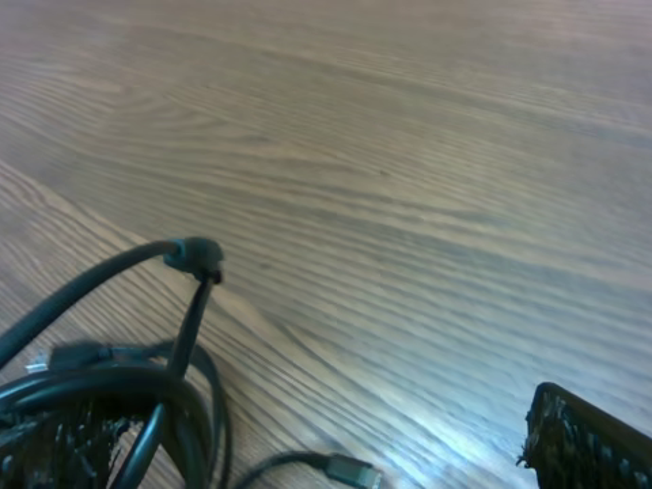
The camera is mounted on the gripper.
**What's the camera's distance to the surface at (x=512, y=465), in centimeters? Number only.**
20.3

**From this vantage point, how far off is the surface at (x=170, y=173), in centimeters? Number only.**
35.7

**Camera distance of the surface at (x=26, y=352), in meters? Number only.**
0.301

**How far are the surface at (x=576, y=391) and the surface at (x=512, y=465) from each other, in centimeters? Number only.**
4.8

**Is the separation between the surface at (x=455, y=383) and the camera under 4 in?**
Nope

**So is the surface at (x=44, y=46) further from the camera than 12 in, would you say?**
Yep

